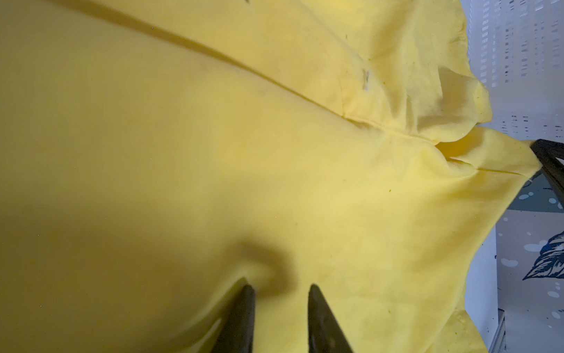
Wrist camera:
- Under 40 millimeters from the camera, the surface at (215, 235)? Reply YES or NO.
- NO.
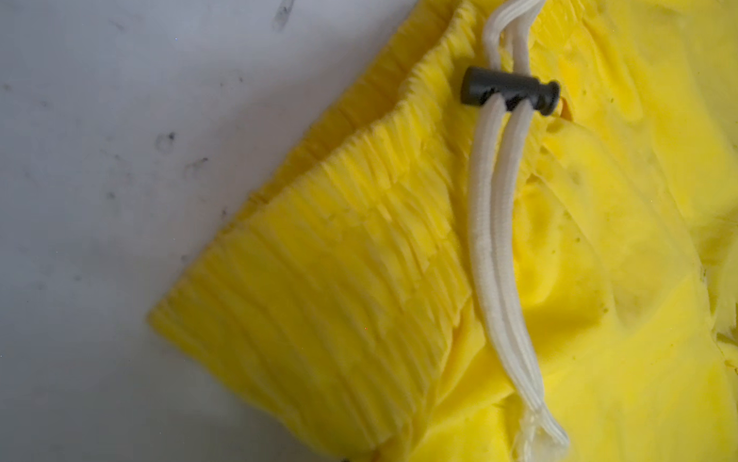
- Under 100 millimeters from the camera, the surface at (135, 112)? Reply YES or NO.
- YES.
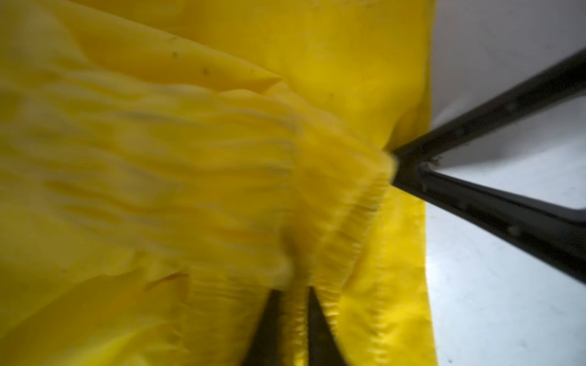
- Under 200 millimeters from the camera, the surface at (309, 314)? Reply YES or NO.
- YES.
